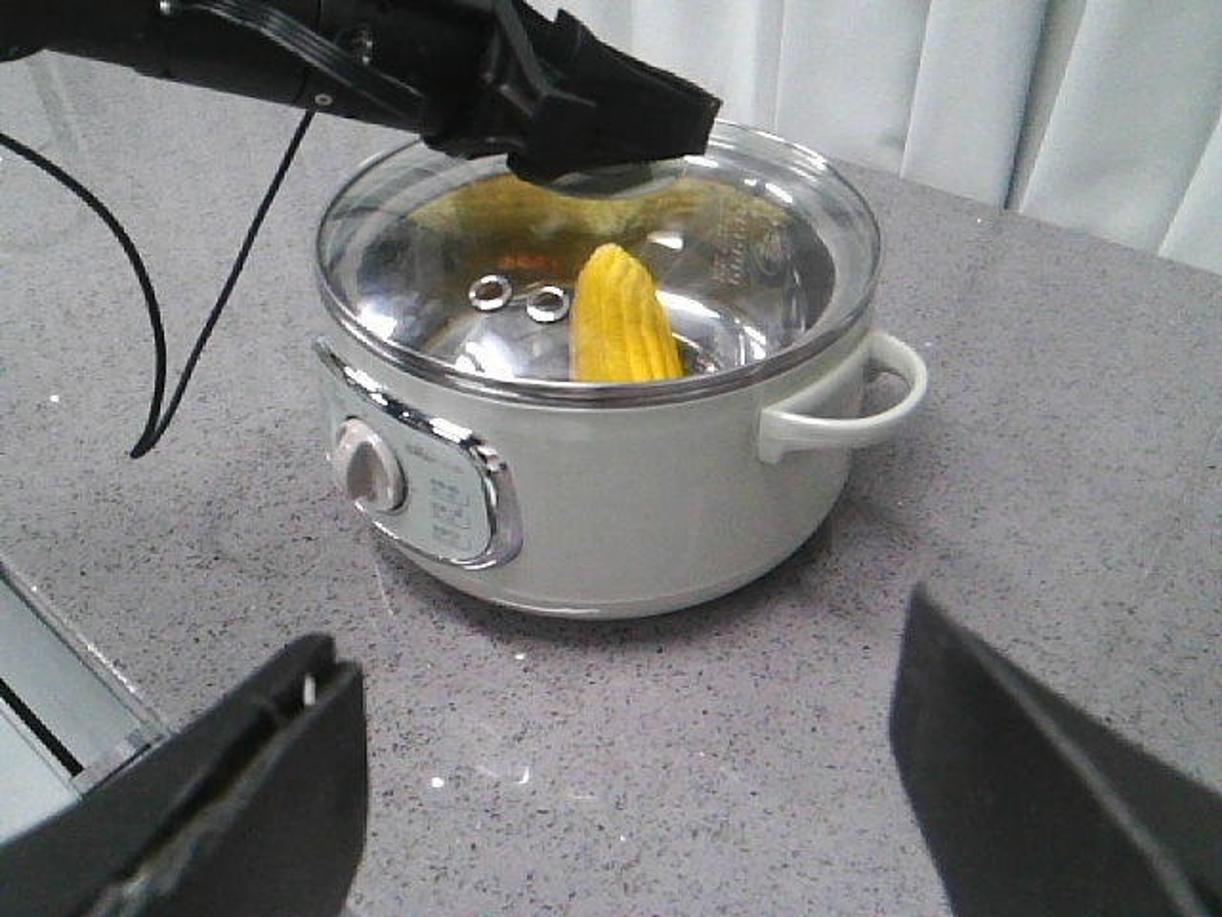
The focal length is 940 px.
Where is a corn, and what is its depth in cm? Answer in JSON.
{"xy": [621, 342], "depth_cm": 41.5}
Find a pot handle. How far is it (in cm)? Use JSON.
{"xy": [787, 430], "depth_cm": 33.5}
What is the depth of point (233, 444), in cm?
51.0
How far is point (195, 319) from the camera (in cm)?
60.3
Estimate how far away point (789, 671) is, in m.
0.396
